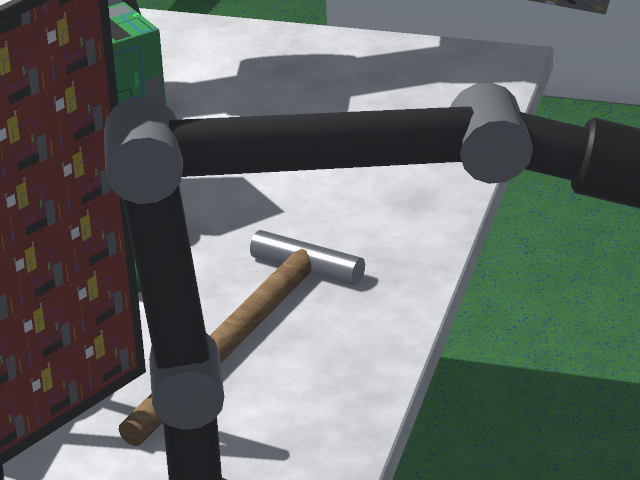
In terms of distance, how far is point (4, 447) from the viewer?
1619 mm

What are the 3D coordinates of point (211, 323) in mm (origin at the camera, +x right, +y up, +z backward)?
(-99, -76, -1959)

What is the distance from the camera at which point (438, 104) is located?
228.4 centimetres

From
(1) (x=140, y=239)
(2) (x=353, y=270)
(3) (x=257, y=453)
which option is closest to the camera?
(1) (x=140, y=239)

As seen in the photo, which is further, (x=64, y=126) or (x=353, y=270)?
(x=353, y=270)

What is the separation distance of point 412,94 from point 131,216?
81.6 centimetres

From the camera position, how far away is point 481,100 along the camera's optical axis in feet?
5.23

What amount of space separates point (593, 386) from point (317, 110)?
2.544 ft

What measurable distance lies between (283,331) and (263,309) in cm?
2.7

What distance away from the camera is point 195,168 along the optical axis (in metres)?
1.52

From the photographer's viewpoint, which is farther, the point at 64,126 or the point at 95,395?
the point at 95,395

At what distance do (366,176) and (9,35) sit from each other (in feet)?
2.43

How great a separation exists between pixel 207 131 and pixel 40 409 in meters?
0.27

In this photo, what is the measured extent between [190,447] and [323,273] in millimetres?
396

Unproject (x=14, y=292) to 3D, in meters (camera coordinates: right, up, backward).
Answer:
(-0.223, -0.038, -1.568)

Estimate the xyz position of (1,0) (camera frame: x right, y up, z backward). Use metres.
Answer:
(-0.376, 0.283, -2.534)

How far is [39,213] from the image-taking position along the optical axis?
1559 mm

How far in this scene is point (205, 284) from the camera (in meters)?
2.01

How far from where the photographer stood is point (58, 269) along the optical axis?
1596mm

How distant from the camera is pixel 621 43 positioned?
3.45 metres

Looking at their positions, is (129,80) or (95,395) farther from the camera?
(129,80)

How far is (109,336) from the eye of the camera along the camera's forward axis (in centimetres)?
166.7

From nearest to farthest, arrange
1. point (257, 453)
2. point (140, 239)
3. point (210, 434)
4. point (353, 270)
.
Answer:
point (140, 239), point (210, 434), point (257, 453), point (353, 270)
